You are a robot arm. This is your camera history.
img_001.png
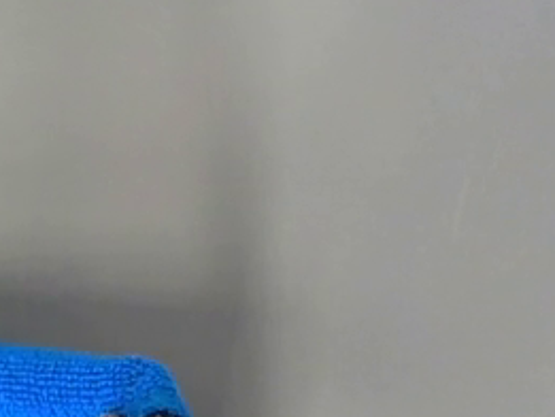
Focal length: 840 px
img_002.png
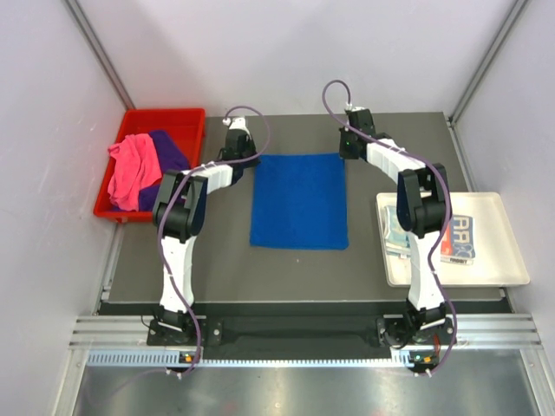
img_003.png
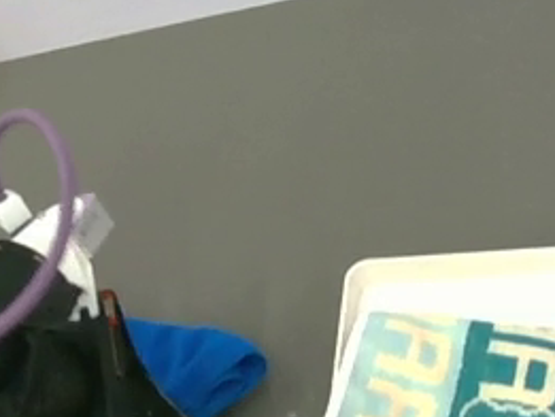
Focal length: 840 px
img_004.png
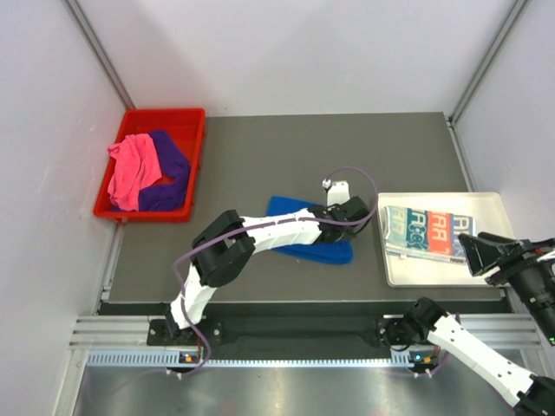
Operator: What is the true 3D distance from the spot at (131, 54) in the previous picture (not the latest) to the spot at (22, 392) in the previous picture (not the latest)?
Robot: 609 millimetres
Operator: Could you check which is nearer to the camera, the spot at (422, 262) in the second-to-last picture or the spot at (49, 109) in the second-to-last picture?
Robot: The spot at (422, 262) in the second-to-last picture
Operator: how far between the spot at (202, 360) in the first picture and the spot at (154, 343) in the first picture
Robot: 11 millimetres
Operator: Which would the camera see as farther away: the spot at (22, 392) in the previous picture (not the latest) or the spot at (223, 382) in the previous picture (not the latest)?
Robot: The spot at (223, 382) in the previous picture (not the latest)
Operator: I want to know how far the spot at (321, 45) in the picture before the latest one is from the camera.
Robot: 830 millimetres
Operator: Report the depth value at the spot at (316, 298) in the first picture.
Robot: 176 millimetres
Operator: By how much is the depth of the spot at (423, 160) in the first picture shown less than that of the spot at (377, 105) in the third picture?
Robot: 577 millimetres
